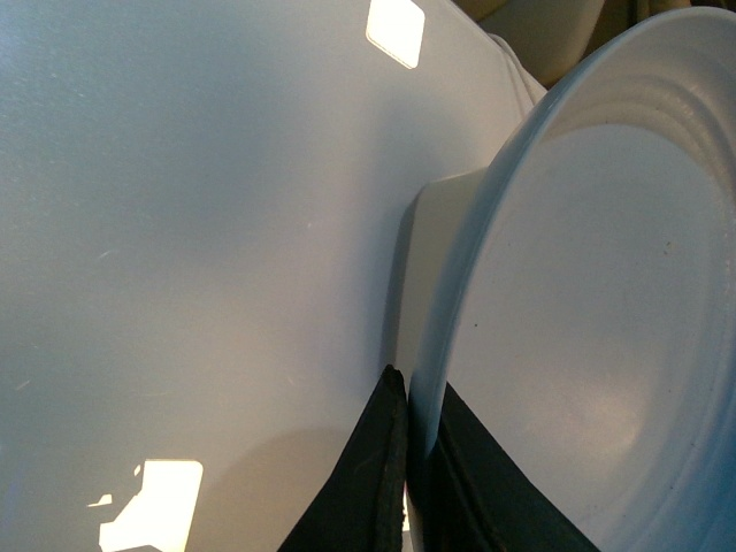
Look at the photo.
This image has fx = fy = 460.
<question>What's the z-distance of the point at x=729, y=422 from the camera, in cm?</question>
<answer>Roughly 18.7 centimetres.</answer>
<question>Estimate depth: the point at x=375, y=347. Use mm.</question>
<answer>Roughly 436 millimetres.</answer>
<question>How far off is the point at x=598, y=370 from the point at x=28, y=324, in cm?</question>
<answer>Roughly 30.6 centimetres.</answer>
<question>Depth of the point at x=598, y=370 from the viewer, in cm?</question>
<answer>Roughly 14.8 centimetres.</answer>
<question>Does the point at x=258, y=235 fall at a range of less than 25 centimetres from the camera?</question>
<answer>No.</answer>
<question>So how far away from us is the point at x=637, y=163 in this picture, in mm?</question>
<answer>Roughly 144 millimetres.</answer>
